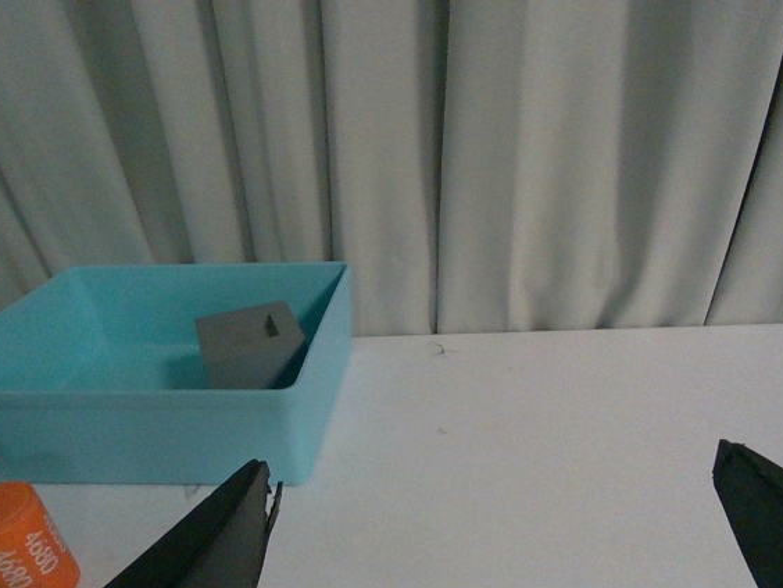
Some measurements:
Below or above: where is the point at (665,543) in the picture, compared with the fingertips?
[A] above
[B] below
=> B
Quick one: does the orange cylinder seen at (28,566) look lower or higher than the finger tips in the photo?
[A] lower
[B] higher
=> A
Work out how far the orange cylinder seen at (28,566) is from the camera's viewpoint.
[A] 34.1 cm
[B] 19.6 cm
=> A
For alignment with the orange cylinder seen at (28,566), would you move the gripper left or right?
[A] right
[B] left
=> B
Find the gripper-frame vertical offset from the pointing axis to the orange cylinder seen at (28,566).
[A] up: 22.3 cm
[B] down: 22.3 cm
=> B
